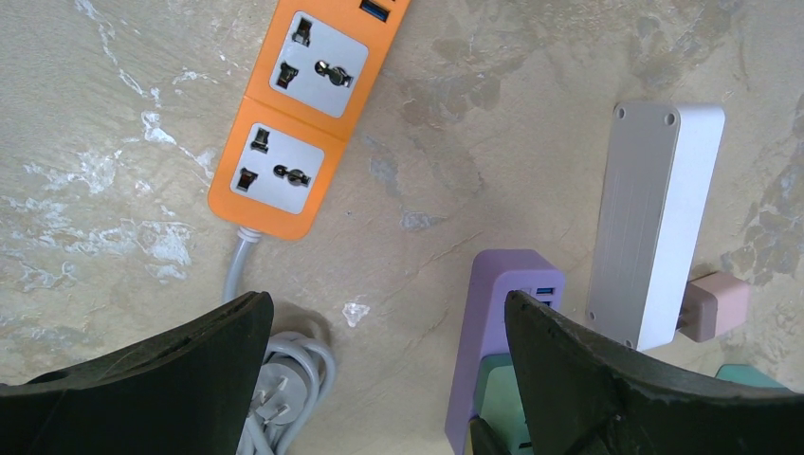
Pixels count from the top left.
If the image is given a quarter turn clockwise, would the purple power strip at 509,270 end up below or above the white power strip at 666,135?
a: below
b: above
b: above
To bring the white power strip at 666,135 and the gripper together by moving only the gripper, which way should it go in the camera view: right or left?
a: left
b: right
b: right
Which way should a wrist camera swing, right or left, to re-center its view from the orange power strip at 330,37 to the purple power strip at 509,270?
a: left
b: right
b: right
